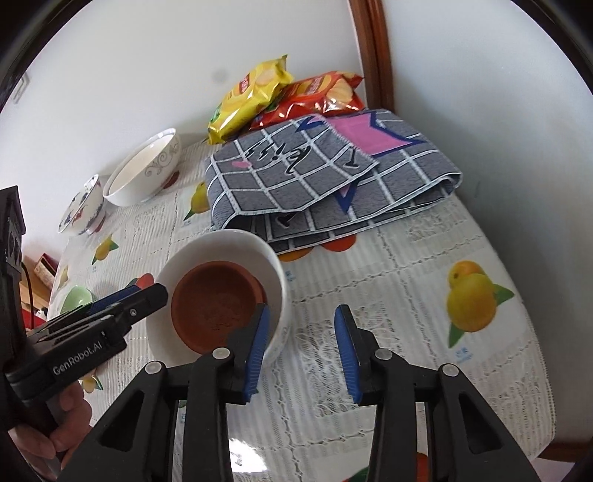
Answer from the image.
**Depth of the brown bowl located at (x=215, y=304) from the viewer? Tell me briefly.**
Somewhere near 16.4 cm.

**What depth does the camera see the point at (x=273, y=117) at? Answer in a sentence.**
It's about 32.7 cm away.

**Can you tell how far the white bowl located at (x=222, y=248) is from the camera? Answer in a sentence.**
That's 17.9 cm.

**Please report the distance between the lens and the point at (x=374, y=180). Tell me briefly.**
About 21.1 cm.

**How far is the brown bowl located at (x=215, y=304) to the point at (x=178, y=82)? Answer in a sentence.**
I get 47.2 cm.

**What depth does the camera see the point at (x=220, y=191) at? Tell me briefly.**
Around 20.8 cm.

**Could you tell me how far apart the point at (x=359, y=422) and the white bowl located at (x=222, y=248) really are? Tell me briefly.**
Best guess: 17.3 cm.

**What's the distance from my viewpoint to the point at (x=178, y=82)? Tell me briefly.**
Approximately 32.8 cm.

